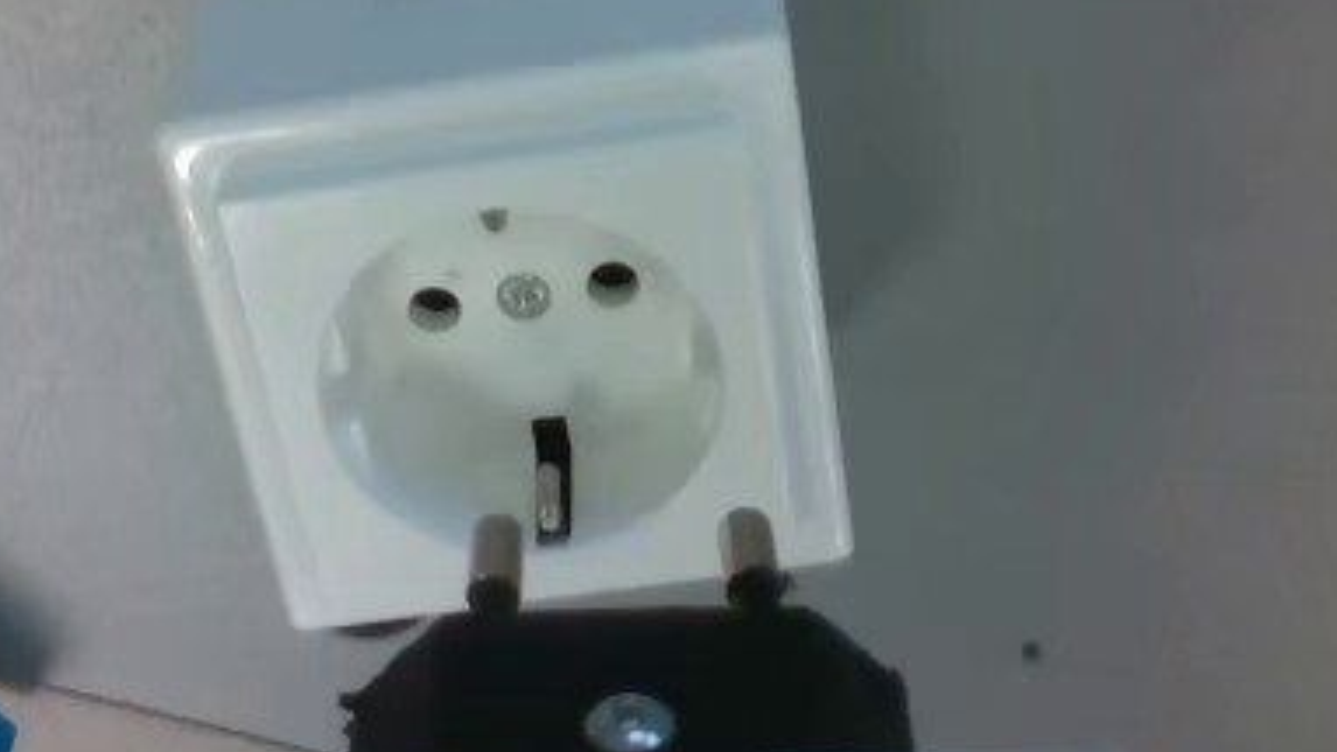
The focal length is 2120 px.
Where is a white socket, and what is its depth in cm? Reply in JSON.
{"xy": [484, 162], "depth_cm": 19.8}
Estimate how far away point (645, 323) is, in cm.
22.0
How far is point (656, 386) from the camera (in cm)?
22.1
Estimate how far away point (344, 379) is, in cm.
21.1
